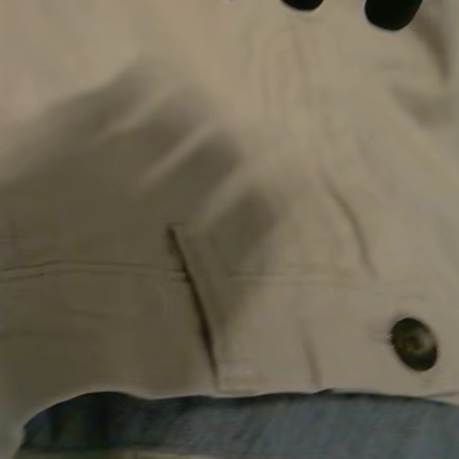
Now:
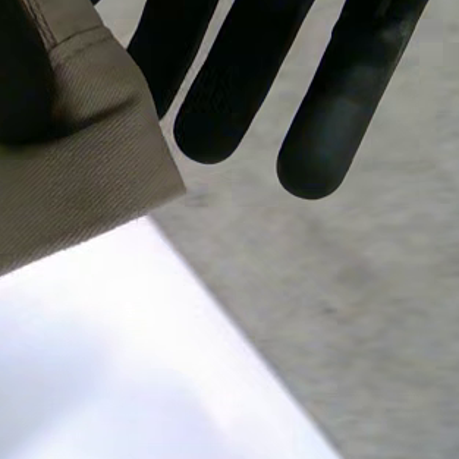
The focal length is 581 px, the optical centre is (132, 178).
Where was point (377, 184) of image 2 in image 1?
out of view
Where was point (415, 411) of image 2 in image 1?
out of view
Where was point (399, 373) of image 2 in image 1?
out of view
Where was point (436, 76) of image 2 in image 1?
out of view
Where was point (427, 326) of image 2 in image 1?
out of view
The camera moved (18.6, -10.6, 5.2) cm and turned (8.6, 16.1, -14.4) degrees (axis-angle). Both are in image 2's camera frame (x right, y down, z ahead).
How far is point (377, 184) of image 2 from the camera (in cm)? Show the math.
In image 1: out of view, so can't triangulate
Estimated depth ~ 61.2 cm
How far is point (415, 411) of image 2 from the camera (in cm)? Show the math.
In image 1: out of view, so can't triangulate
Estimated depth ~ 65.1 cm
